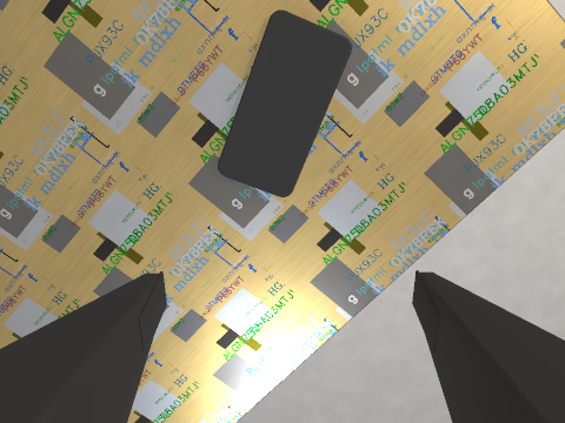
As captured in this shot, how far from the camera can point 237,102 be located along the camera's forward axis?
41.5 centimetres

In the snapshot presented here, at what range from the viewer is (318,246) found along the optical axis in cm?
46.2

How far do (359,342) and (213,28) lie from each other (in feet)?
4.591

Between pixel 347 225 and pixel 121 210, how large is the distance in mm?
211

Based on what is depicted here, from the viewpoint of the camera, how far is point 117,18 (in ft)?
1.289

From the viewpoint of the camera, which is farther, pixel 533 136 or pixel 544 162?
pixel 544 162

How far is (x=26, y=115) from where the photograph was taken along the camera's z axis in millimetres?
422

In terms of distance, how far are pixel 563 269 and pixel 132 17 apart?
1554mm

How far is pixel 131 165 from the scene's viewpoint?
0.436 meters

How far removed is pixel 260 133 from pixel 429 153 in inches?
5.96

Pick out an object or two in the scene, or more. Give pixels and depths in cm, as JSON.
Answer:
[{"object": "phone", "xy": [284, 103], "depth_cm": 40.7}]

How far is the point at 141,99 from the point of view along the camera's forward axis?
0.415m

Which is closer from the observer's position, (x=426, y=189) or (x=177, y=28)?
(x=177, y=28)

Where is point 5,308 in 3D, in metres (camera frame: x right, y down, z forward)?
(-0.278, 0.097, 0.491)

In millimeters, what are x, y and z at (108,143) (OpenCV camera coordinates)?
(-153, -60, 430)

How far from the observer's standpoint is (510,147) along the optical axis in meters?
0.425

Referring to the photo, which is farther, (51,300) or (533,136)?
(51,300)

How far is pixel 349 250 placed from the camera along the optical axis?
46.4cm
